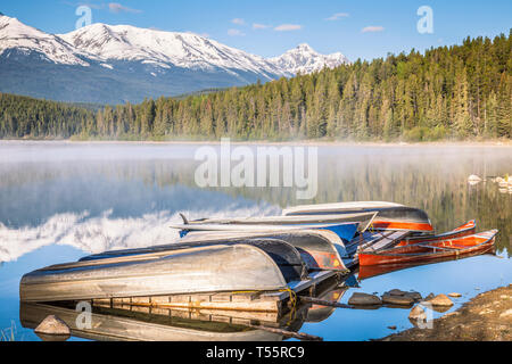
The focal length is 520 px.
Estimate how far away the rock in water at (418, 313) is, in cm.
910.9
